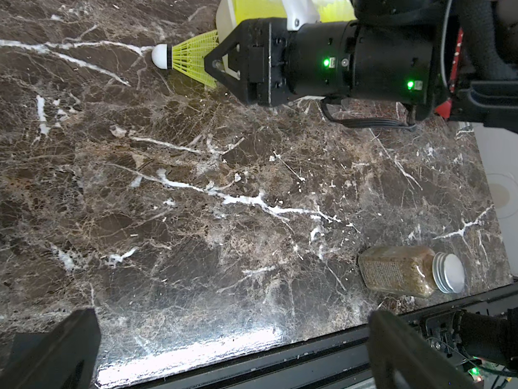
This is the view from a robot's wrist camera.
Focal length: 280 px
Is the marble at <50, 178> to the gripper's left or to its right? left
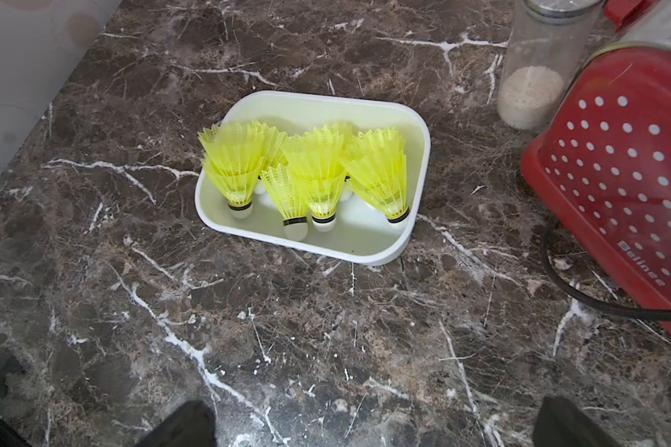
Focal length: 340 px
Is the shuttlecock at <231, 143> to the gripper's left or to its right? left
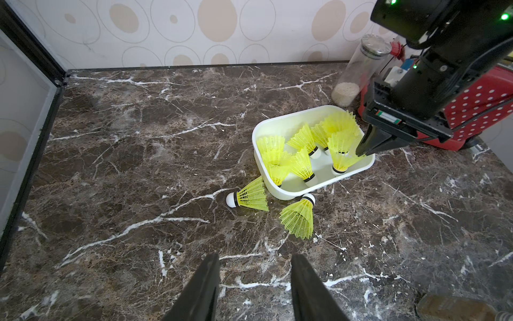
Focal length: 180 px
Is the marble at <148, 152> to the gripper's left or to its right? left
